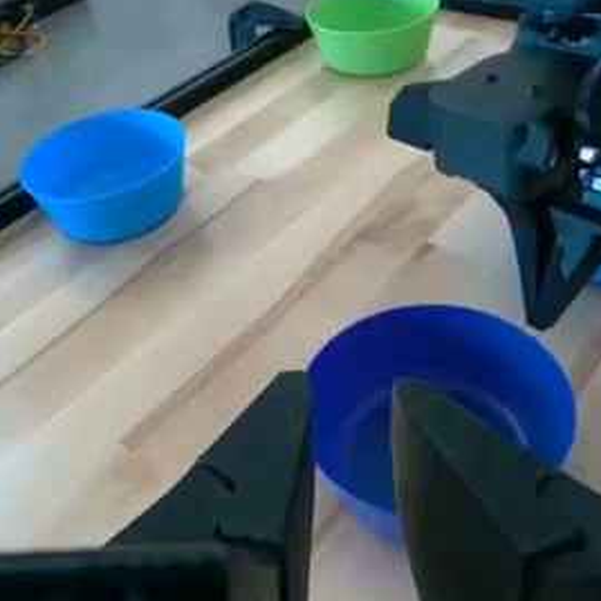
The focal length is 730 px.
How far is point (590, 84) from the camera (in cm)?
24.8
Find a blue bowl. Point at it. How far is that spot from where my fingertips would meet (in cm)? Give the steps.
Where the fingertips would meet: pixel (358, 407), depth ~ 11.0 cm
Blue bowl: pixel (102, 171), depth ~ 57.2 cm
Ahead = object depth - fingertip depth = 57.2 - 11.0 = 46.2 cm
Right of the fingertips ~ -15.9 cm
Down from the fingertips ~ -10.5 cm
Distance = sqrt(ahead**2 + right**2 + down**2) = sqrt(46.2**2 + (-15.9)**2 + (-10.5)**2) = 50.0 cm
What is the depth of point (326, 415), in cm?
34.2
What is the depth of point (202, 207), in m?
0.53
